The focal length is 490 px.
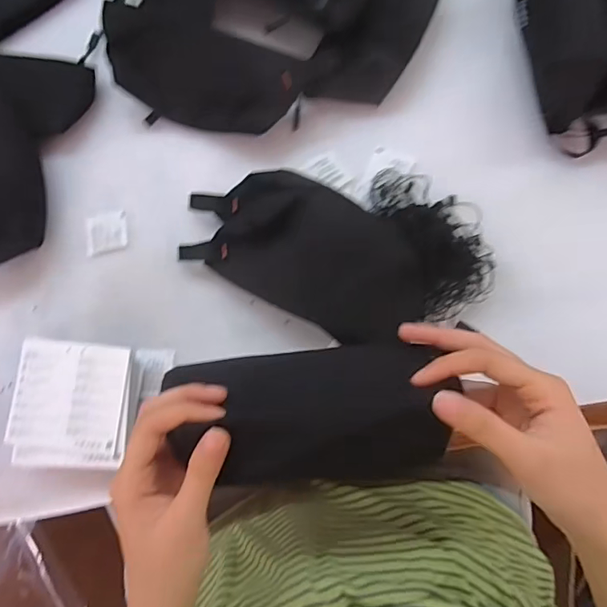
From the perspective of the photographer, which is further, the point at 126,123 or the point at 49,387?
the point at 126,123

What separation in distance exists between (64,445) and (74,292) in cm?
14.5

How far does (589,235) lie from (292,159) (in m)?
0.278

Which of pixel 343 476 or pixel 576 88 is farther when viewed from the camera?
pixel 343 476

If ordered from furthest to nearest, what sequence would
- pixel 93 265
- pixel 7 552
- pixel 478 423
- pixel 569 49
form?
pixel 7 552 → pixel 93 265 → pixel 569 49 → pixel 478 423

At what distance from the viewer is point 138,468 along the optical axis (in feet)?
0.929

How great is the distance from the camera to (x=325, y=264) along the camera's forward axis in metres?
0.421

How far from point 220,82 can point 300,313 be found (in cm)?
23.5

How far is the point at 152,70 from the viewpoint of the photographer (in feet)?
1.494

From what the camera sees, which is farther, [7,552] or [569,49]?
[7,552]

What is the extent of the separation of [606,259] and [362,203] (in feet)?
0.718

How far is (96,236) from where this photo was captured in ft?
1.519

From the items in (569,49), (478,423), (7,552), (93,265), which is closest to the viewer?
(478,423)

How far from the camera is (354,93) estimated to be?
1.541 ft

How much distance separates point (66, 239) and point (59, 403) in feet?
0.531

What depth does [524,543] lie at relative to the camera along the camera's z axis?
45.6 centimetres

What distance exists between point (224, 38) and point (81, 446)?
38.2 cm

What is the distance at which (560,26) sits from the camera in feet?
1.321

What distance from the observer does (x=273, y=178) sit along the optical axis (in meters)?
0.428

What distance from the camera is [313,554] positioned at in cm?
37.6

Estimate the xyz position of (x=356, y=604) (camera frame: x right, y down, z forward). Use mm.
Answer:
(34, 202, 346)

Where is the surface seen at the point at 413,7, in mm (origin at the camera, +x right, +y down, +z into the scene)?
(102, -281, 451)

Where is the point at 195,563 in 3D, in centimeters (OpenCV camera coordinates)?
(-6.4, 15.0, 28.8)
